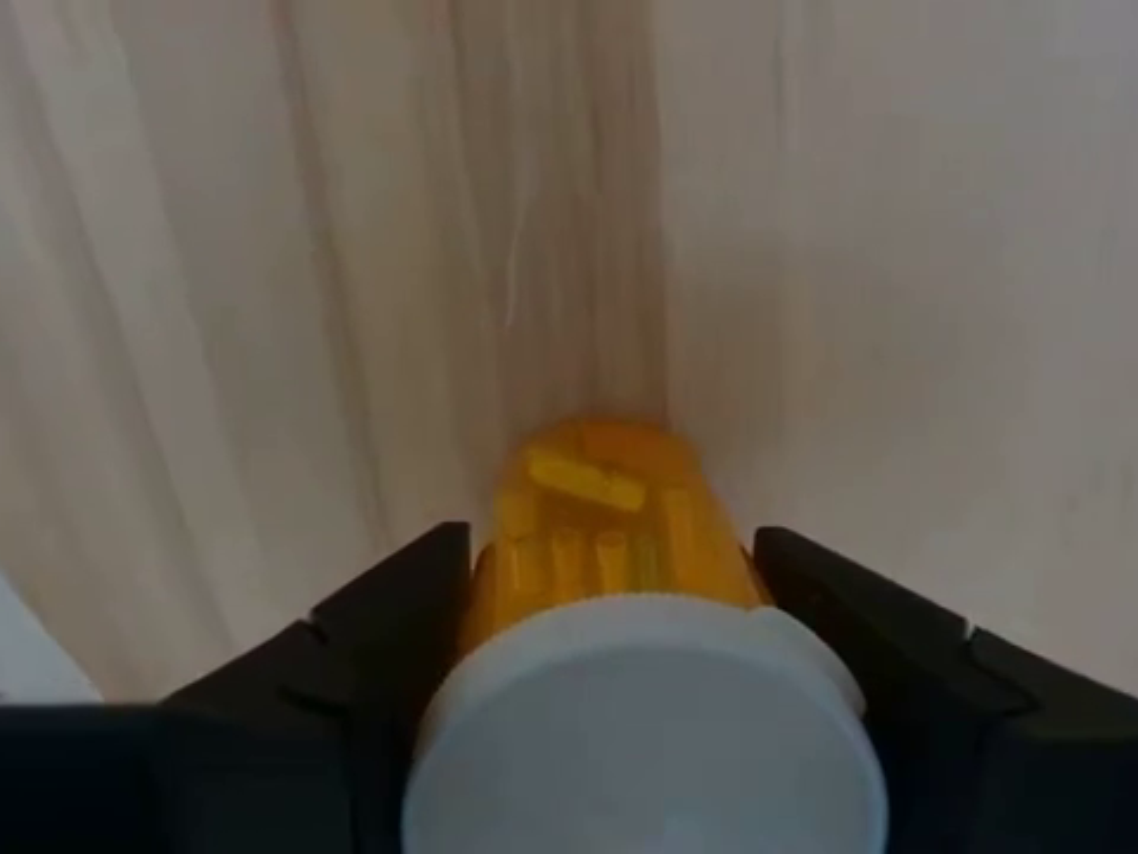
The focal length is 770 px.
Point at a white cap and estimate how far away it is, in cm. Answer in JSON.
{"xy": [641, 727], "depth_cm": 7.0}
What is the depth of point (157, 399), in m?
0.122
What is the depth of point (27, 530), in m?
0.129
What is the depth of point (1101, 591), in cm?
14.1
